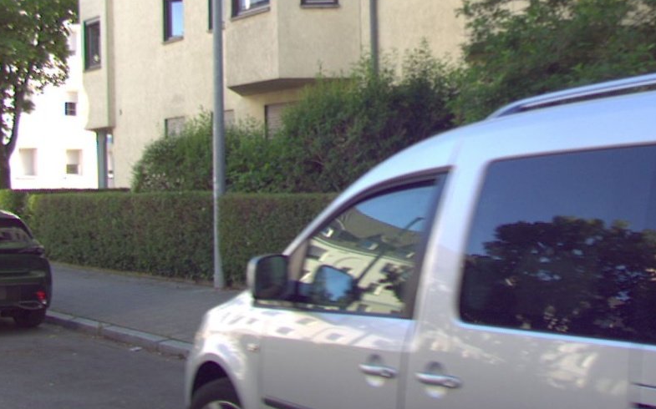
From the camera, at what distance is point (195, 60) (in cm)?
1832

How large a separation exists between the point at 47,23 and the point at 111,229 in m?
11.0

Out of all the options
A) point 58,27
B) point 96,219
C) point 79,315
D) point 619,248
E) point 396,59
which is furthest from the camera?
point 58,27

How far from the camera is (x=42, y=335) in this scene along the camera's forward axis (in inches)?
392

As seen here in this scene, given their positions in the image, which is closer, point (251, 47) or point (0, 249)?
point (0, 249)

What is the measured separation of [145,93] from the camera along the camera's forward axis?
20023 mm

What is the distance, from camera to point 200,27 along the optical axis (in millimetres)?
18207

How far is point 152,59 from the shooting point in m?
19.8

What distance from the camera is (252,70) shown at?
14930mm

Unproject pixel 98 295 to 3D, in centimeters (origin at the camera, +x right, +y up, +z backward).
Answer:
(-330, -129, -1242)

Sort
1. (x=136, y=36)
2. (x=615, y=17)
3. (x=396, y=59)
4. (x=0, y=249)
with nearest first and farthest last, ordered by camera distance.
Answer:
1. (x=615, y=17)
2. (x=0, y=249)
3. (x=396, y=59)
4. (x=136, y=36)

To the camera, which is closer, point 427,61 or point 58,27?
point 427,61

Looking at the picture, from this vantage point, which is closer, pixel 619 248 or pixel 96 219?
pixel 619 248

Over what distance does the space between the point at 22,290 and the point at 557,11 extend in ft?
21.6

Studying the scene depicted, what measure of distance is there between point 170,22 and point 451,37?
8.80 metres

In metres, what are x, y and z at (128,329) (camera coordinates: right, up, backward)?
(-2.22, -1.36, -9.59)

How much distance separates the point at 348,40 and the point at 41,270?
263 inches

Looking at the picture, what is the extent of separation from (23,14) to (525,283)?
867 inches

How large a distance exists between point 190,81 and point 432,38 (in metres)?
7.16

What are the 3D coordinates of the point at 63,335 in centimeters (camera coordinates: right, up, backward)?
(-304, -148, -996)

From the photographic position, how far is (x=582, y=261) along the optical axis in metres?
2.36

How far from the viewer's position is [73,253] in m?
15.9

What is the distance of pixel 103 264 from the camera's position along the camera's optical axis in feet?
48.7
